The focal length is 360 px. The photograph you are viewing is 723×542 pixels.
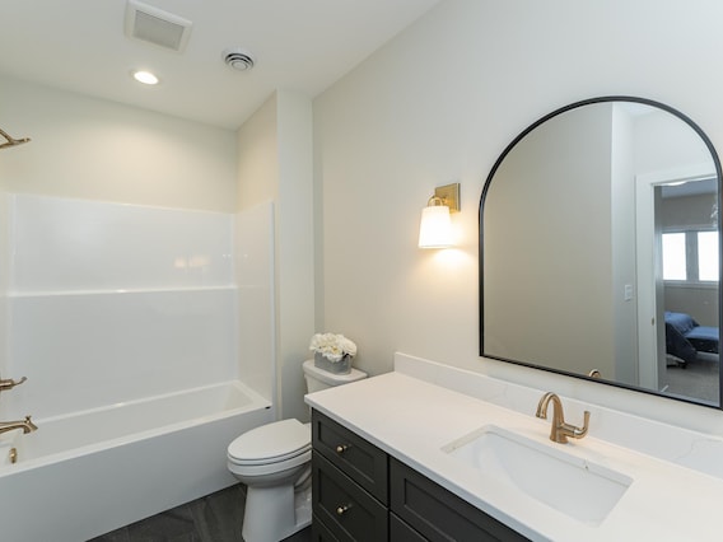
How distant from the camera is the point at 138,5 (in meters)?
1.55

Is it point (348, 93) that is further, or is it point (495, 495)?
point (348, 93)

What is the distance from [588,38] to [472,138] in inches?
18.3

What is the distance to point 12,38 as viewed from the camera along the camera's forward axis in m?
1.77

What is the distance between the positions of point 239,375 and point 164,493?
3.23ft

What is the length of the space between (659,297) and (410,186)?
1.06 m

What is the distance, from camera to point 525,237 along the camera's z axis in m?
1.39

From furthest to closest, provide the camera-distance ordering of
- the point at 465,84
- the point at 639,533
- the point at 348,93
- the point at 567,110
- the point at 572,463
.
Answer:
the point at 348,93
the point at 465,84
the point at 567,110
the point at 572,463
the point at 639,533

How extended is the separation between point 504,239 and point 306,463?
1470 mm

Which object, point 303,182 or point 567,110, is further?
point 303,182

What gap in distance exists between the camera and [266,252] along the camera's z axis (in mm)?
2443

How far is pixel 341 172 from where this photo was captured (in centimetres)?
223

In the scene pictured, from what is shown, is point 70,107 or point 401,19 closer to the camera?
point 401,19

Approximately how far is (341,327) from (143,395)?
5.22 feet

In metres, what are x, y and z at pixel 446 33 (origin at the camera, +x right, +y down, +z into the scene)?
(0.37, -1.06, 1.61)

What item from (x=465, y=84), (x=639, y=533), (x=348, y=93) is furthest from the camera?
(x=348, y=93)

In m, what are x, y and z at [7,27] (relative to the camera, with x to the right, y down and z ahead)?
(-1.76, -1.21, 1.68)

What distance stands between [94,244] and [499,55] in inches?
106

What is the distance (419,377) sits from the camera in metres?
1.72

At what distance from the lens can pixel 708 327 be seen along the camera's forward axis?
39.3 inches

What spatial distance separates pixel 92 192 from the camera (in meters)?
2.44

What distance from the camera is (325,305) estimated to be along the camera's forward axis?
2.42 metres

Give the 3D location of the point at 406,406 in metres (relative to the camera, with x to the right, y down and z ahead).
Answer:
(0.17, 0.53, 1.41)
